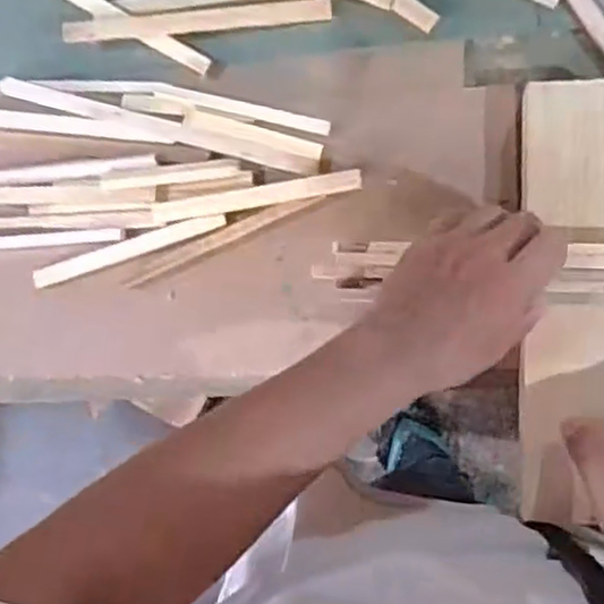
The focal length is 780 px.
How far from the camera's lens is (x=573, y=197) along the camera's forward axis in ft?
1.78

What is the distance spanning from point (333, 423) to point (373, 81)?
0.916 ft

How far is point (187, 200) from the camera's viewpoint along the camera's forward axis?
0.61 m

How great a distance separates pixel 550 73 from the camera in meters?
0.58

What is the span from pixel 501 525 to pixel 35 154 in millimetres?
458

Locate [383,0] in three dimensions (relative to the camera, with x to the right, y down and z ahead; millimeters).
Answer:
(60, -217, 574)

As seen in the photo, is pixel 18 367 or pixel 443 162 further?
pixel 18 367

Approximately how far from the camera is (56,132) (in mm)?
633

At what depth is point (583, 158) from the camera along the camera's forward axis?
54.4 centimetres

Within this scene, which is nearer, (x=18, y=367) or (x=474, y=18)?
(x=474, y=18)

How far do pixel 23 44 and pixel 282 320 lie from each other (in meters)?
0.30

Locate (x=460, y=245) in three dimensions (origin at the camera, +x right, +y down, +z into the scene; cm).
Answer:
(10.0, -3.5, 48.9)

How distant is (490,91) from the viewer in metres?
0.58

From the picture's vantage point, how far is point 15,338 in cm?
65.2

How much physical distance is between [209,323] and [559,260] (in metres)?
0.28

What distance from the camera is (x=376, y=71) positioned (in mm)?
594

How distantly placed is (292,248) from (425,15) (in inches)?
7.77

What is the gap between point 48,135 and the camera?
636 millimetres

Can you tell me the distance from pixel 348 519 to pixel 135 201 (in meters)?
0.29

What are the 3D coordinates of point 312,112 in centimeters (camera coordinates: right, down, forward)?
(0.8, -14.4, 60.4)
